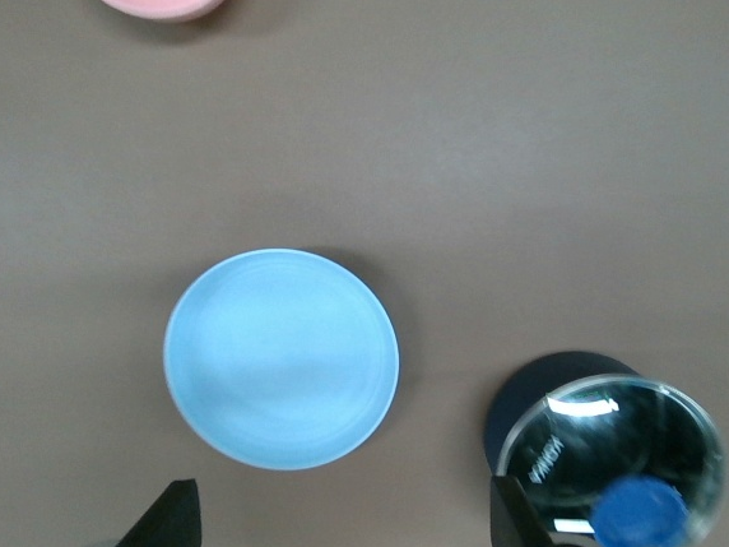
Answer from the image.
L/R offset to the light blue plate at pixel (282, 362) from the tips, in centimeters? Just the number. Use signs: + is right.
-7.1

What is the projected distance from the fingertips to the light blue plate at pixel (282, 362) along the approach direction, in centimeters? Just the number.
27.4

